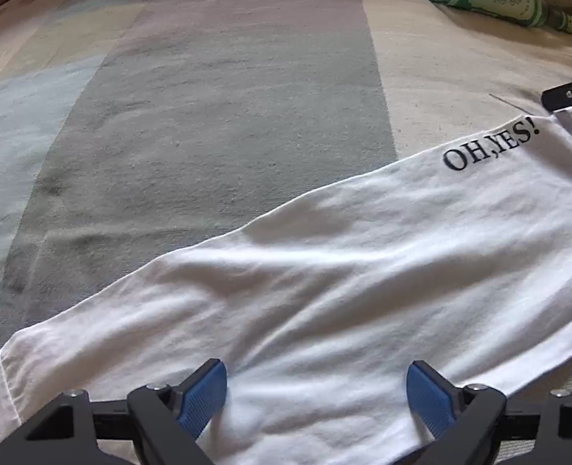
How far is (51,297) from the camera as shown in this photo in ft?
0.600

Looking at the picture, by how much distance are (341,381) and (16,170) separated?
0.272 m

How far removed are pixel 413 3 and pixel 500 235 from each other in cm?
29.0

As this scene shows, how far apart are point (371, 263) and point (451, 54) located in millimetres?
221

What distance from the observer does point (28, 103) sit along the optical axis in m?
0.288

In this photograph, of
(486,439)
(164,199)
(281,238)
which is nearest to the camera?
(486,439)

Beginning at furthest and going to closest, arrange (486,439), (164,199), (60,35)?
(60,35)
(164,199)
(486,439)

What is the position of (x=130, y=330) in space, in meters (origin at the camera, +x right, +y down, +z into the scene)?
(-0.074, 0.044, 0.167)

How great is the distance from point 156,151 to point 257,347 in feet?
0.465

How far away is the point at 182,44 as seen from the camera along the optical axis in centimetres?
30.3

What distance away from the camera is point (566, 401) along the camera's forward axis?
7.1 centimetres

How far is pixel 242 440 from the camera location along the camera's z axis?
139mm

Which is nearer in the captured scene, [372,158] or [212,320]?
[212,320]

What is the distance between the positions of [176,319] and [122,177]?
10.4cm

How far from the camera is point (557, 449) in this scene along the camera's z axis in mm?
51

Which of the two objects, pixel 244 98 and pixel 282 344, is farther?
pixel 244 98

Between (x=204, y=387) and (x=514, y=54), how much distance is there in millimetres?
373

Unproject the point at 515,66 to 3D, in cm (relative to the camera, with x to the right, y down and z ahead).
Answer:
(20.2, -15.8, 28.1)

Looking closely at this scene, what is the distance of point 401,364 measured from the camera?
150 mm

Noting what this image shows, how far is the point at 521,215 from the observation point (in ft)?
0.619

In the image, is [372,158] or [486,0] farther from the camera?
[486,0]

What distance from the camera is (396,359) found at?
0.151 meters

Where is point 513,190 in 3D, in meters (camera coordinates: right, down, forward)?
(0.133, -0.028, 0.199)
